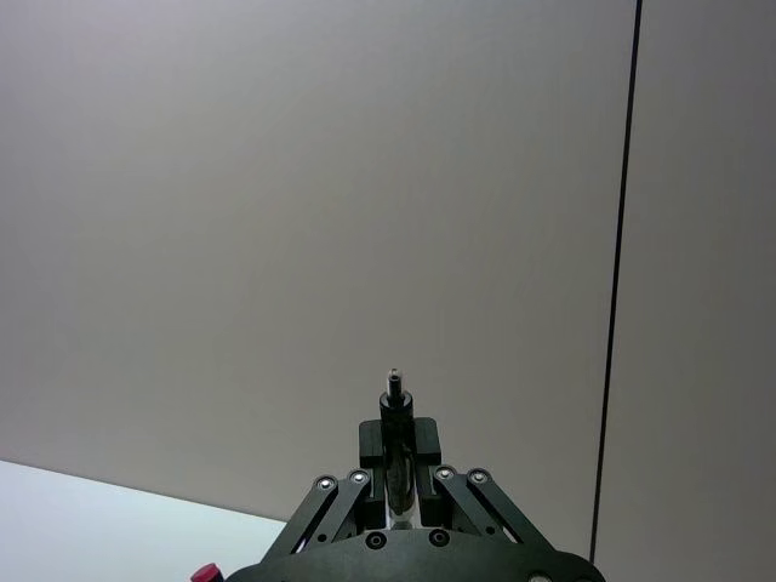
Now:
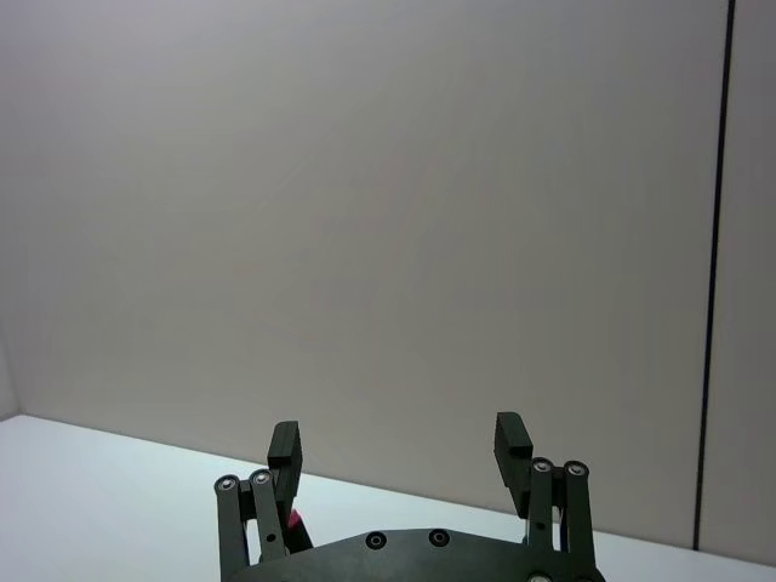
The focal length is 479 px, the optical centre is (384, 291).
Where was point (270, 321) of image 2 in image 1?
[205, 354]
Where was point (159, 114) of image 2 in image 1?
[104, 139]
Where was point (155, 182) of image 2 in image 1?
[94, 206]
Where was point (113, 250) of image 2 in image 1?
[40, 270]
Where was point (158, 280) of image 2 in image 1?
[88, 305]
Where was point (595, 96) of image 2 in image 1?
[522, 172]
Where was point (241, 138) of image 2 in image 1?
[189, 173]
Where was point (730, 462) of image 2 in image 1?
[624, 505]
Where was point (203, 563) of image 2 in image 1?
out of view
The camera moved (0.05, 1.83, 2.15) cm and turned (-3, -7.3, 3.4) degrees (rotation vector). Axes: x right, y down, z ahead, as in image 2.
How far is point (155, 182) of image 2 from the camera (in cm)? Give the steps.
Same point in image 1: (94, 206)
Lens distortion: small
Corrected for the turn = (94, 206) rotated by (3, 7.3, -3.4) degrees = (165, 201)
Shift in y = 201 − 182 = 19 px
Pixels from centre = 201 − 291 = -90 px
Depth = (focal length × move down − pixels from centre × move ahead) / shift = (479 × 1.83 − (-90) × 2.15) / 19 = (876.57 − (-193.5)) / 19 = 1070.07 / 19 = 56.3 cm
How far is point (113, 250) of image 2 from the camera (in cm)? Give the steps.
Same point in image 1: (40, 270)
Lens distortion: small
Corrected for the turn = (40, 270) rotated by (3, 7.3, -3.4) degrees = (123, 265)
Shift in y = 265 − 250 = 15 px
Pixels from centre = 265 − 291 = -26 px
Depth = (focal length × move down − pixels from centre × move ahead) / shift = (479 × 1.83 − (-26) × 2.15) / 15 = (876.57 − (-55.9)) / 15 = 932.47 / 15 = 62.2 cm
